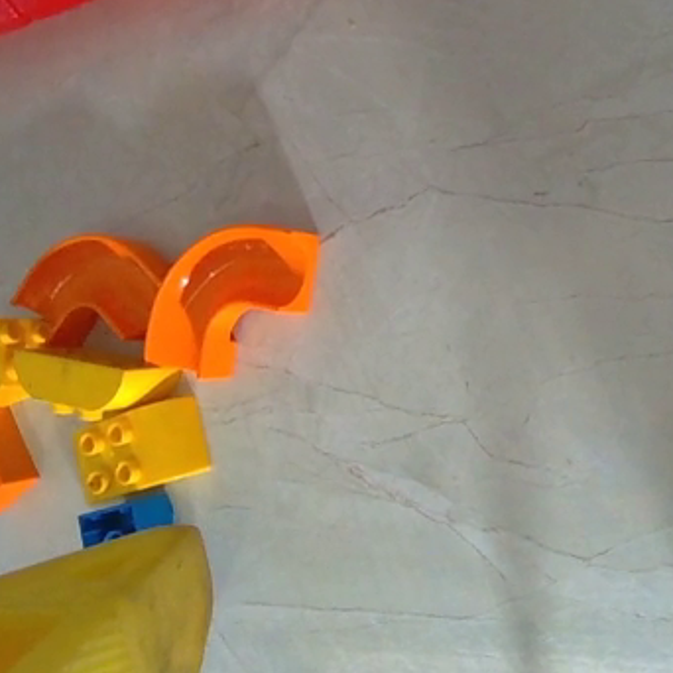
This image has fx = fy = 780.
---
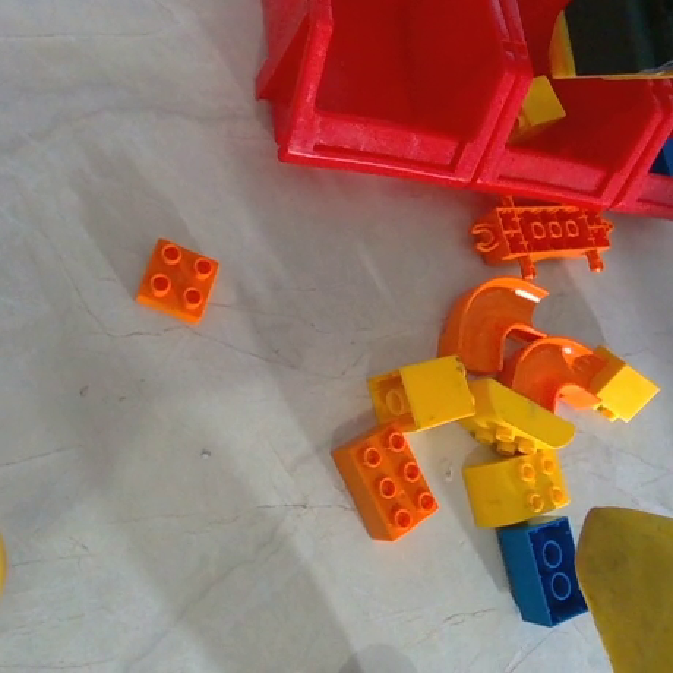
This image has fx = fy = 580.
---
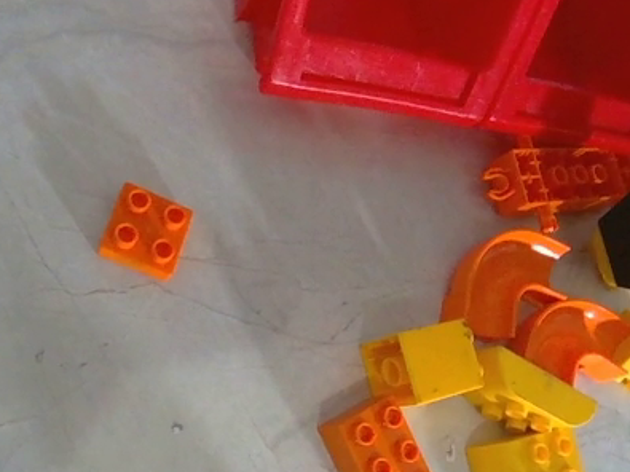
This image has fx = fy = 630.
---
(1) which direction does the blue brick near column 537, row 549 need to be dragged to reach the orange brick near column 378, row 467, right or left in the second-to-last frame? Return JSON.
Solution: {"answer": "left"}
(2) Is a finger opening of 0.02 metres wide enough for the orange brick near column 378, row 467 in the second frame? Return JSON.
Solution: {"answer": false}
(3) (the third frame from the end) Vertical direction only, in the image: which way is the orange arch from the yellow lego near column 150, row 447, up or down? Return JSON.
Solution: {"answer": "up"}
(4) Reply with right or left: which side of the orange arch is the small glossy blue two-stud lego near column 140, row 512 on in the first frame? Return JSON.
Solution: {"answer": "left"}
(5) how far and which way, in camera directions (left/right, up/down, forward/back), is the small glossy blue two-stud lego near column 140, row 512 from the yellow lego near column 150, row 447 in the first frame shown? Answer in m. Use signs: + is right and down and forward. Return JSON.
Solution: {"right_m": -0.005, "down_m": 0.027, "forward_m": 0.002}
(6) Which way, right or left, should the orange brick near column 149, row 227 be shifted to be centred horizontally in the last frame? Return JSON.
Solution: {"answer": "right"}
